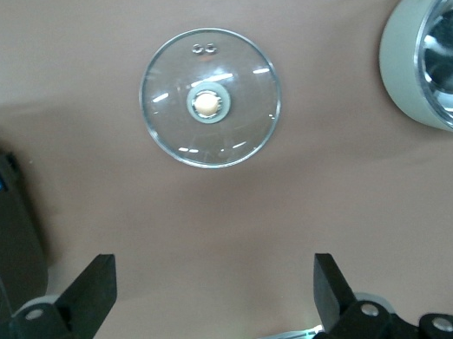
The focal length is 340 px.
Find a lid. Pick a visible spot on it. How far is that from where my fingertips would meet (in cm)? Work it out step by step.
Where the fingertips would meet: pixel (215, 261), depth ≈ 16.4 cm
Lid: pixel (210, 89), depth ≈ 54.5 cm
Ahead = object depth - fingertip depth = 54.5 - 16.4 = 38.1 cm
Right of the fingertips ≈ -3.3 cm
Down from the fingertips ≈ -13.5 cm
Total distance = √(ahead² + right² + down²) = √(38.1² + (-3.3)² + (-13.5)²) = 40.6 cm
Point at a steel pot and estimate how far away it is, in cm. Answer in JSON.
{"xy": [445, 53], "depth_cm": 53.1}
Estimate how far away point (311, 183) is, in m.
0.61
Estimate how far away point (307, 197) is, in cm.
61.9
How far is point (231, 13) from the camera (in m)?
0.55
